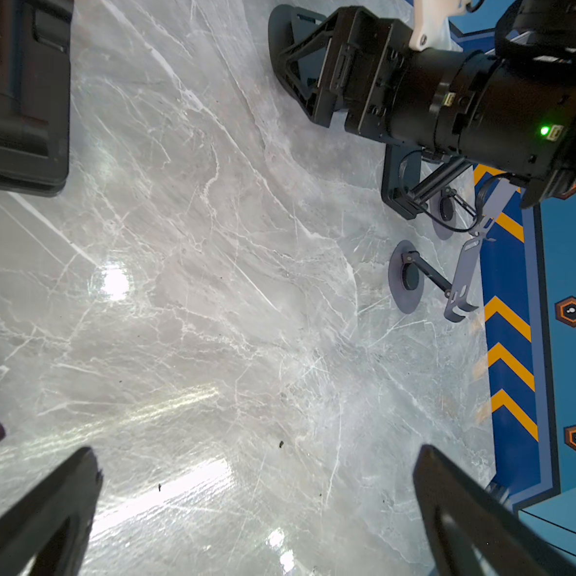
Straight-line distance, gripper fingertips to the round base disc at (406, 299)? A rough figure will do. Tell me briefly.
36cm from the fingertips.
